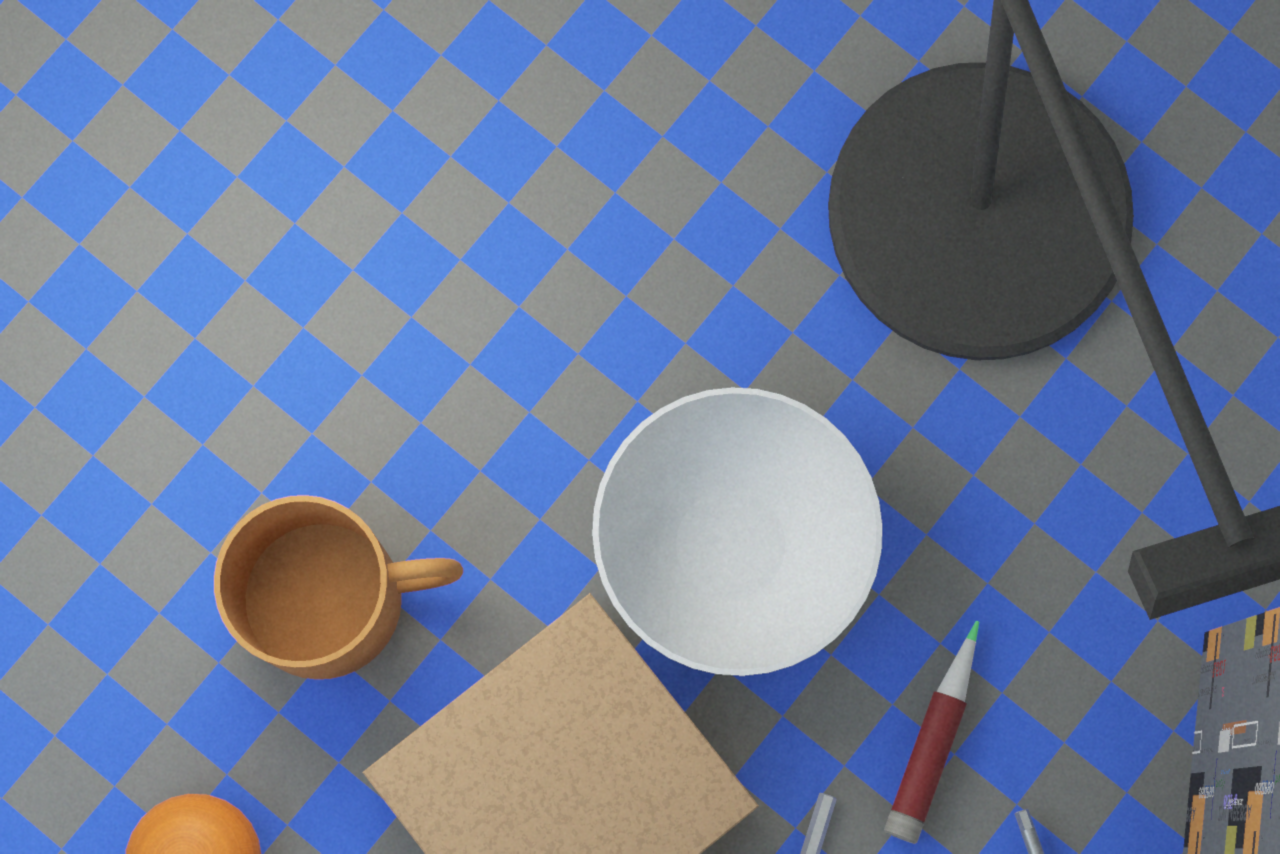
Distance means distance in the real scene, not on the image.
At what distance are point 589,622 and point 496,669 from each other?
53mm

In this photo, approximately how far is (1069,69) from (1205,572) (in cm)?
40.8

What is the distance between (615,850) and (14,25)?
0.574m

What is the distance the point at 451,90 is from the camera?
4.263ft

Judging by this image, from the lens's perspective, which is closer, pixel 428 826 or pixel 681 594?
pixel 428 826

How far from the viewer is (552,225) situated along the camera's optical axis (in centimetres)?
128.7

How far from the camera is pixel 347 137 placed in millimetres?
1293

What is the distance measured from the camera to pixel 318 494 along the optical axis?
1.258 metres

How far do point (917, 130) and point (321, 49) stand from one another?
0.338m

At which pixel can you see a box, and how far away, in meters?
[563,757], 1.170 meters

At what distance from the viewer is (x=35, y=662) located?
1.239 metres

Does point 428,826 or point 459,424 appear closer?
point 428,826

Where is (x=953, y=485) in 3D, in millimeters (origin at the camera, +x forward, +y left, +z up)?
(1266, -172, -32)

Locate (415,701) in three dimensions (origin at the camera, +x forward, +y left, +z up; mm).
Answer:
(1239, 121, -148)

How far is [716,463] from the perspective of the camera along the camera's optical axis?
125.6cm

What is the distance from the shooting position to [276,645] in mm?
1239

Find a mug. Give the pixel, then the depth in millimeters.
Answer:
(315, 586), 1245 millimeters

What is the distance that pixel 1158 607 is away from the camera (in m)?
1.006
